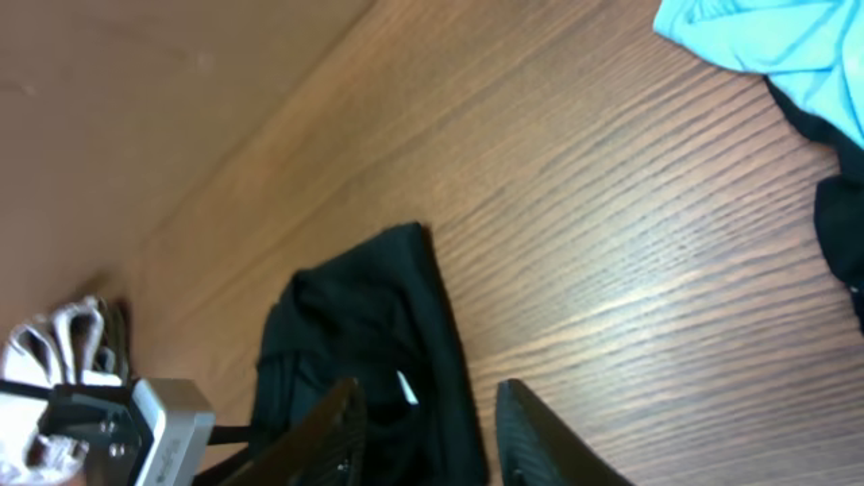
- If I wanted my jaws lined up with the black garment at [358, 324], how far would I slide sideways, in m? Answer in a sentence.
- Laterally, the black garment at [358, 324] lies away from the gripper tips by 0.068 m to the left.
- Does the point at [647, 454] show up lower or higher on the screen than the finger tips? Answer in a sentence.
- The point at [647, 454] is lower in the image.
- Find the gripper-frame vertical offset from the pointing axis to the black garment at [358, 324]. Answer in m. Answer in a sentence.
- For the arm to point straight at the black garment at [358, 324], its up/down shift in the gripper's own frame is 0.172 m down.
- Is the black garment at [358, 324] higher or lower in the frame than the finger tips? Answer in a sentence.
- In the frame, the black garment at [358, 324] appears higher than the finger tips.
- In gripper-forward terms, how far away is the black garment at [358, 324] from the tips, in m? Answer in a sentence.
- The axial distance from the jaws to the black garment at [358, 324] is 0.271 m.
